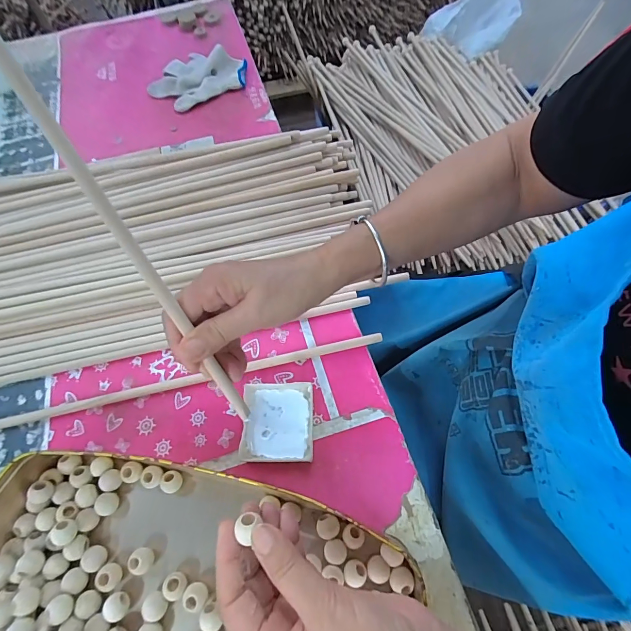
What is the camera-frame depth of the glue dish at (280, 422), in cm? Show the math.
Edges: (276, 384), (276, 462)
Physical size across the line of sight ≈ 7.9 cm
Size in the image = 462 - 384 = 78 px
Focal length ≈ 360 px
Distance = focal length × physical size / size in the image = 360 × 7.9 / 78 = 36.5 cm
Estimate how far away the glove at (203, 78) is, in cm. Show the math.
Edges: (152, 98), (245, 59)
Physical size across the line of sight ≈ 17.5 cm
Size in the image = √((245 - 152)² + (98 - 59)²) = 101 px
Distance = focal length × physical size / size in the image = 360 × 17.5 / 101 = 62.4 cm
